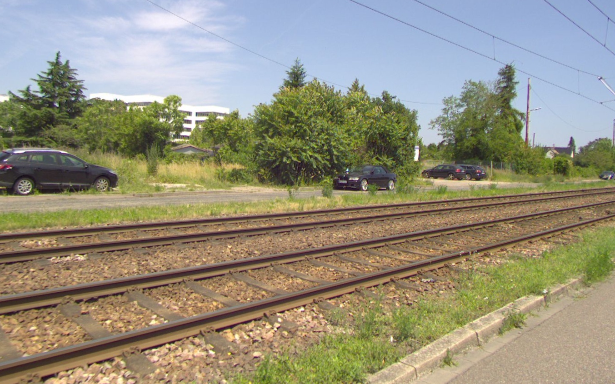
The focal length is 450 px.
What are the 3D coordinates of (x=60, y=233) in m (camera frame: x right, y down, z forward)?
(-4.32, 0.70, 7.50)

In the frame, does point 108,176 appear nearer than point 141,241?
No

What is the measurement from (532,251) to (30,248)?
26.9 ft

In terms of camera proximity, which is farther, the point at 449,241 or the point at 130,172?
the point at 130,172

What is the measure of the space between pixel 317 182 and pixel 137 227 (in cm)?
1634

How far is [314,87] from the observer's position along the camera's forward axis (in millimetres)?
25938

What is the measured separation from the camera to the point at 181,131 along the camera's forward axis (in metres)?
56.1

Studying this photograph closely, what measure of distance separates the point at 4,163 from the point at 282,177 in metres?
12.7

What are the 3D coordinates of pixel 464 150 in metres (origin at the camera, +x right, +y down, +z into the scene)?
(23.30, -6.14, 70.62)

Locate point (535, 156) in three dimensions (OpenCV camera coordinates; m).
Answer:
(24.92, -3.85, 52.65)

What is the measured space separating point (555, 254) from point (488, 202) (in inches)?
448

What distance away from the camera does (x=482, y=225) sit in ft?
38.4

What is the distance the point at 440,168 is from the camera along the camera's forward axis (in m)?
45.2

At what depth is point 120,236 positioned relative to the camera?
7975mm

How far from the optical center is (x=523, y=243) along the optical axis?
938cm

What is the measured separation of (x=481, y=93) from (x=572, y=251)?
227ft

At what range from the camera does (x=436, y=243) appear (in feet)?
30.0

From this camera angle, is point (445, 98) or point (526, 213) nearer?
point (526, 213)

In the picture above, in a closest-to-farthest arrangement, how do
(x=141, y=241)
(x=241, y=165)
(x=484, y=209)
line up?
(x=141, y=241)
(x=484, y=209)
(x=241, y=165)

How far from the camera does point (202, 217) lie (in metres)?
10.5

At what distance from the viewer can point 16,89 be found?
240 ft

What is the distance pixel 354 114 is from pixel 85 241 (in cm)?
2200

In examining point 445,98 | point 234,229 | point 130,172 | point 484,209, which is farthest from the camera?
point 445,98
